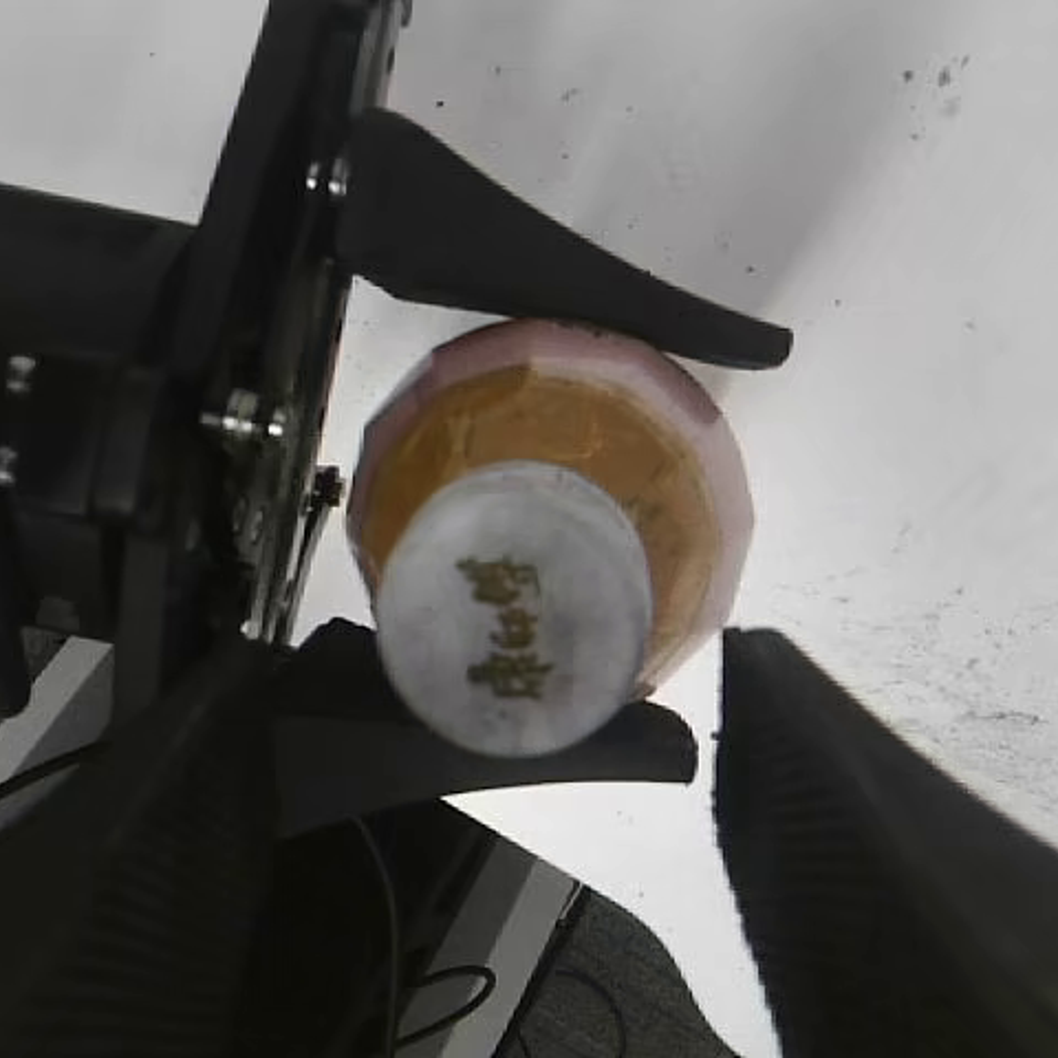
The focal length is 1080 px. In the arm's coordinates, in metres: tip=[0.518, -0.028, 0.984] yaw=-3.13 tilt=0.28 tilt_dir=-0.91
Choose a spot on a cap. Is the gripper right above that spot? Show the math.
Cap: pixel (508, 611)
Spot straight below the gripper: (496, 714)
Offset right in the picture ≈ 0.002 m
Offset up in the picture ≈ 0.015 m
Picture right, in the arm's axes = (cos(yaw), sin(yaw)) = (cos(-3.13), sin(-3.13)) = (-1.000, -0.012)
Picture up, in the arm's axes = (-sin(yaw), cos(yaw)) = (0.012, -1.000)
Move = offset right × picture right + offset up × picture up = 0.002 × (-1.000, -0.012) + 0.015 × (0.012, -1.000) = (-0.002, -0.015) m
New position = tip + move = (0.518, -0.028) + (-0.002, -0.015) = (0.516, -0.043) m
Length of the move = √((-0.002)² + (-0.015)²) = 0.015 m
Lined up (within 0.02 m)? 0.015 < 0.02, so yes
